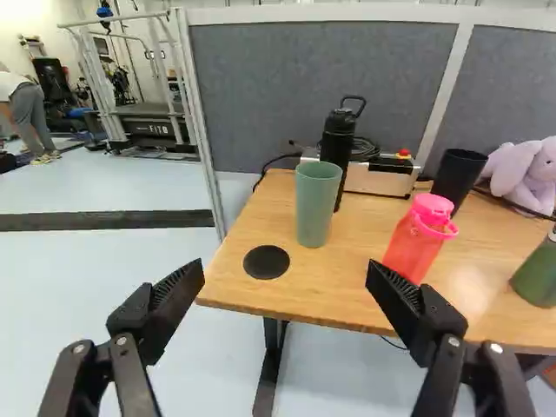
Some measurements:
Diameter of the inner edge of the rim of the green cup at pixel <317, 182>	0.09 metres
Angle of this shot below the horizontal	32 deg
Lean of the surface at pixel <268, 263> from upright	90 deg
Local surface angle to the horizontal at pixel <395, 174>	86 deg
